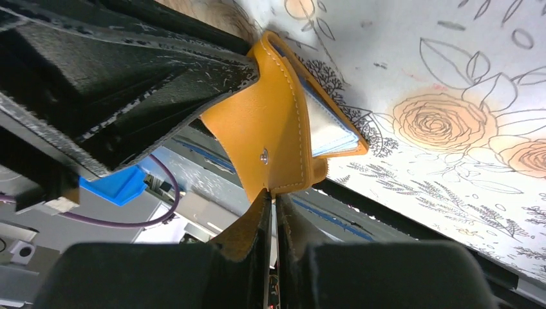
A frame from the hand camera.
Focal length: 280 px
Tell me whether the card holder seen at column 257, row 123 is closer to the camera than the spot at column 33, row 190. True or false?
False.

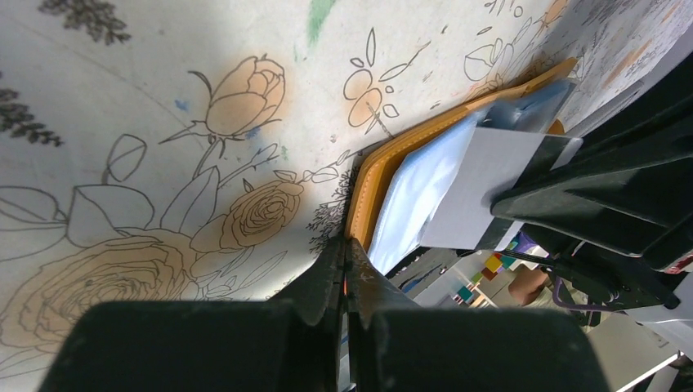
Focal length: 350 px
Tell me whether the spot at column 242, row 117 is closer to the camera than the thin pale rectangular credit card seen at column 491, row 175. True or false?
True.

